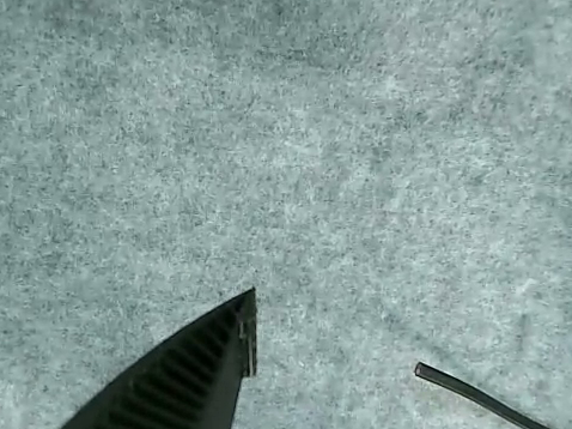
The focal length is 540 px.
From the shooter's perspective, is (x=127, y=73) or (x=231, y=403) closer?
(x=231, y=403)

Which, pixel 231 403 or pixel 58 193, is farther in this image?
pixel 58 193

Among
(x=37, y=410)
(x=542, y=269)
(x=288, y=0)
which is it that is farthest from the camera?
(x=37, y=410)

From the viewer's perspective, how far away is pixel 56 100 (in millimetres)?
196

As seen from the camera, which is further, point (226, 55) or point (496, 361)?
point (496, 361)

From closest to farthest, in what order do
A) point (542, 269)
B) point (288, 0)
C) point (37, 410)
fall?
point (288, 0) < point (542, 269) < point (37, 410)

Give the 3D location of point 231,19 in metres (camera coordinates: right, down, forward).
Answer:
(-0.018, -0.066, 0.185)

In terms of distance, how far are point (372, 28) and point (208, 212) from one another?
0.087m

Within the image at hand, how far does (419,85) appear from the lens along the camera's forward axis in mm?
188

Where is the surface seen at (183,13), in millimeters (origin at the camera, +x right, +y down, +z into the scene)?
(-35, -68, 185)

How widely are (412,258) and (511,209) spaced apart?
0.129 feet

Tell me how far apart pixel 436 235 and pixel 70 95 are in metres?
0.143

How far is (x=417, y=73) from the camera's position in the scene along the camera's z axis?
18.6cm

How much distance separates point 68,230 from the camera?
0.210 meters

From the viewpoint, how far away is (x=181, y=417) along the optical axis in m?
0.095

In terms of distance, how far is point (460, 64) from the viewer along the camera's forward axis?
0.185 meters

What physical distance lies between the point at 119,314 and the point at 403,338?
0.115 metres

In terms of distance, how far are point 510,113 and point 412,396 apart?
0.117 meters

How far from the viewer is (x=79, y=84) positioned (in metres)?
0.194

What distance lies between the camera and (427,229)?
0.660 feet

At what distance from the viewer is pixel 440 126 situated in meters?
0.191

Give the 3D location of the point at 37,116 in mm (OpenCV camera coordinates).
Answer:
(-91, -36, 198)
